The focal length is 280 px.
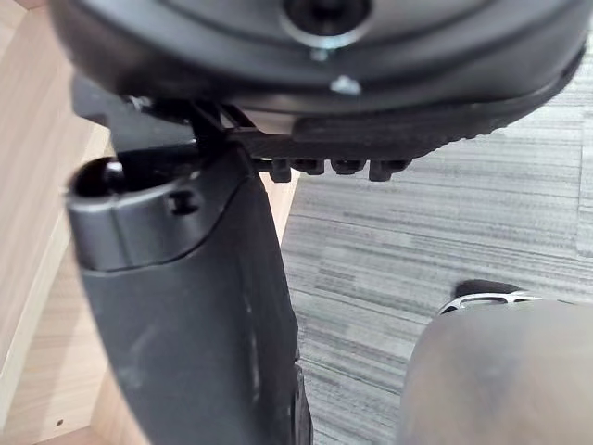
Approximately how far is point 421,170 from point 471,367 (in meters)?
0.533

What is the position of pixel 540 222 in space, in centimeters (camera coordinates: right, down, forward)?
(42.2, -0.9, 49.4)

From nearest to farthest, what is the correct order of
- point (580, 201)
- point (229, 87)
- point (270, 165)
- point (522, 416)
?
point (229, 87) → point (270, 165) → point (522, 416) → point (580, 201)

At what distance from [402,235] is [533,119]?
334 millimetres

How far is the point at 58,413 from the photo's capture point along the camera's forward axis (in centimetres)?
48.5

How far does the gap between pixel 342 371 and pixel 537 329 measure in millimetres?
490

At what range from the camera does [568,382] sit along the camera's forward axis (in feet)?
0.427

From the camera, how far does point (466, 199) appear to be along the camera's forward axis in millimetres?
550

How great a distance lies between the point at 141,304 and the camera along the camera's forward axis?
4.7 centimetres

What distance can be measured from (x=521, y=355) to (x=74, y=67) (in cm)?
17.9

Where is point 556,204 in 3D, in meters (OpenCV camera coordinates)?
(0.449, -0.040, 0.492)

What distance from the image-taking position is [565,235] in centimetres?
47.7

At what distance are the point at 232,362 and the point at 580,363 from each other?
0.156 m

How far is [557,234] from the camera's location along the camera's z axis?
482 millimetres

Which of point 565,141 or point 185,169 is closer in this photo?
point 185,169

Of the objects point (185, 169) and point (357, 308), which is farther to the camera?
point (357, 308)

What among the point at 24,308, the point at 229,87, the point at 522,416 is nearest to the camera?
the point at 229,87

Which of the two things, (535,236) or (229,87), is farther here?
(535,236)

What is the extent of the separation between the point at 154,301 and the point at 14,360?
0.388m

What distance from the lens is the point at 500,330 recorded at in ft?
0.476

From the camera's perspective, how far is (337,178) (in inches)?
26.39

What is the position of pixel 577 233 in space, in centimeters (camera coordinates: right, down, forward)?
(46.8, 1.1, 47.1)

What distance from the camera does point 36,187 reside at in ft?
0.893
